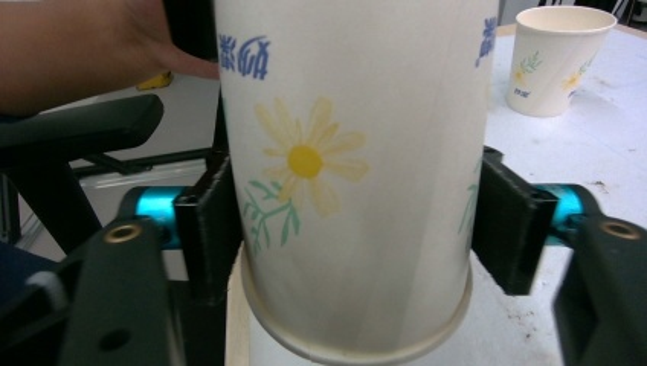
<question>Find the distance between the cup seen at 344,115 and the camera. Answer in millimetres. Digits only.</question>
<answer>64</answer>
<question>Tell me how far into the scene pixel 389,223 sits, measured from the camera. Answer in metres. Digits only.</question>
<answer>0.072</answer>
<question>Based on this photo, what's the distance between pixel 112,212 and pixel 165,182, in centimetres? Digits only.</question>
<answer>23.1</answer>
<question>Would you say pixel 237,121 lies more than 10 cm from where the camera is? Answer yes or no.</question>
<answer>No.</answer>
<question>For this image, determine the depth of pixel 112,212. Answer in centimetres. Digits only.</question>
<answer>131.1</answer>
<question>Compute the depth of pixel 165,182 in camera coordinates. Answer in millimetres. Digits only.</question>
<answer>1417</answer>
